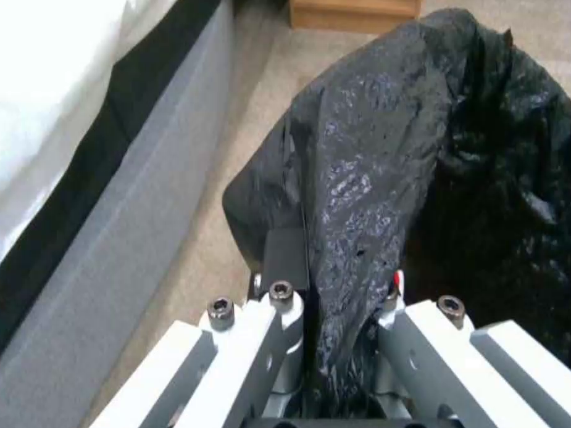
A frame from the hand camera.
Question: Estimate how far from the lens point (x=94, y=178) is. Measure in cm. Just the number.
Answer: 41.6

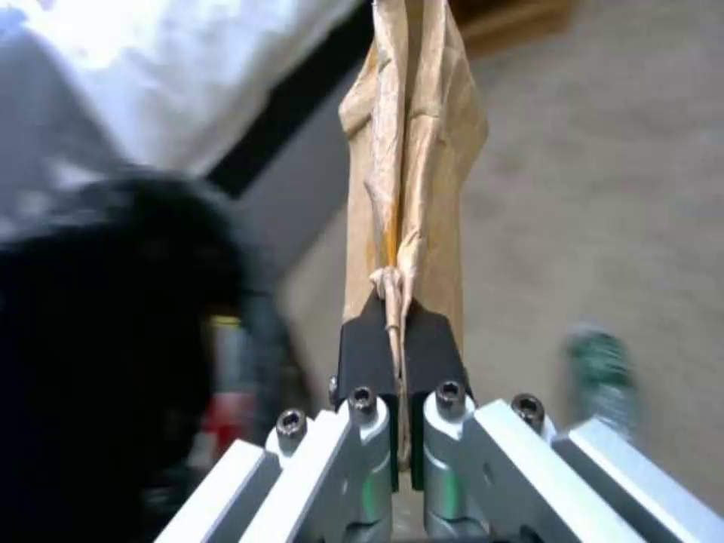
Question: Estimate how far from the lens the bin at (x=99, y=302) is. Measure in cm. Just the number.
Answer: 30.2

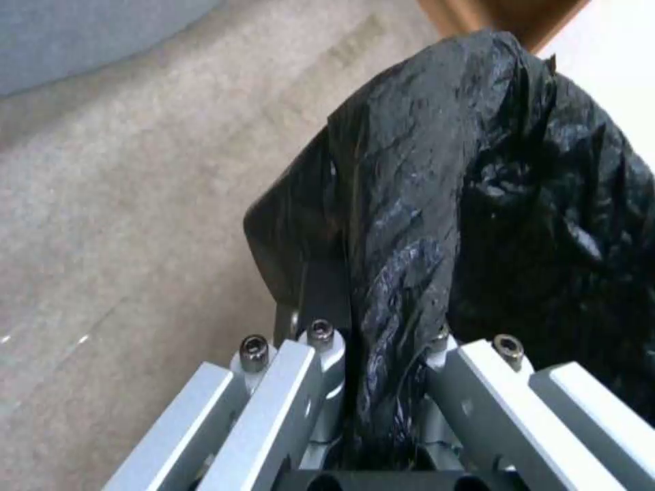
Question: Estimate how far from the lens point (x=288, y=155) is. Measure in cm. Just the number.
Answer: 48.3

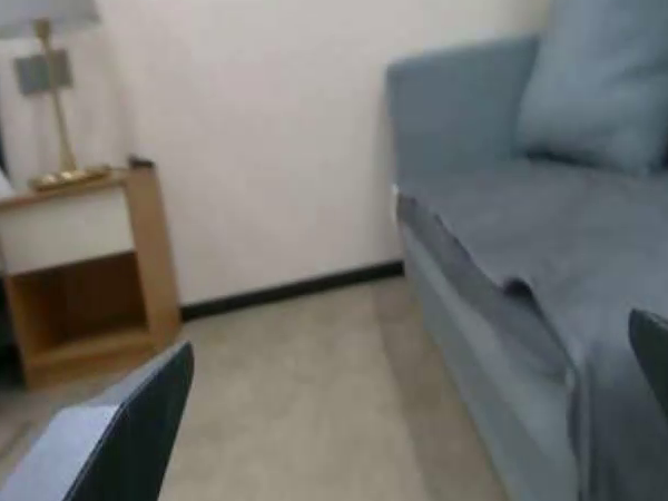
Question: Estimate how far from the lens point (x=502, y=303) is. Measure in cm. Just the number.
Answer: 67.2

